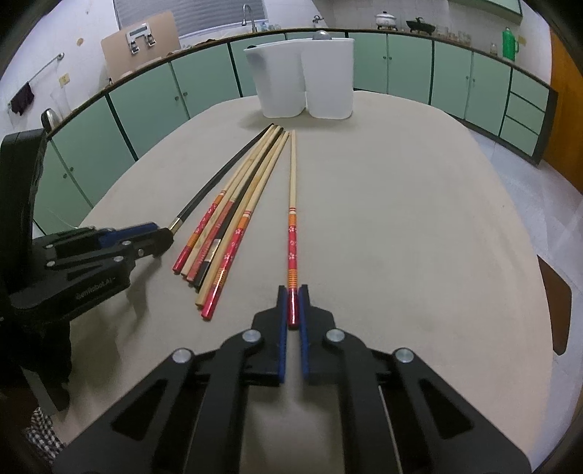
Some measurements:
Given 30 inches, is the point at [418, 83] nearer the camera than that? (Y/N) N
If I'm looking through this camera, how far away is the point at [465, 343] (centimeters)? 8.9
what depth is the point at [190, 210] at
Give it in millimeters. 194
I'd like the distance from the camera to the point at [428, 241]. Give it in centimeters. 13.8
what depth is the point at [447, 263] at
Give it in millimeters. 124
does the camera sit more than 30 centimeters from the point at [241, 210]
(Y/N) N
